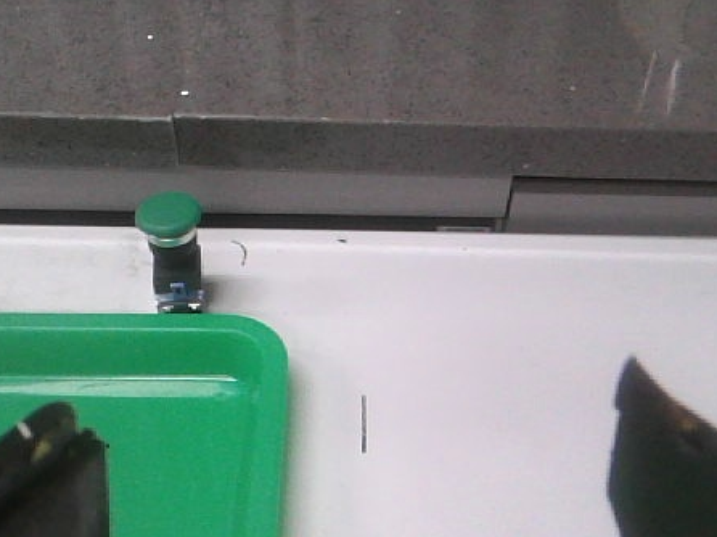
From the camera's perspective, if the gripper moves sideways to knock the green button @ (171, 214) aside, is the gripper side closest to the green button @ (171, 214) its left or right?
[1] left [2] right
[1]

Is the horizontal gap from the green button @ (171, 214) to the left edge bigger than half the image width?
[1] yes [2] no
[2]

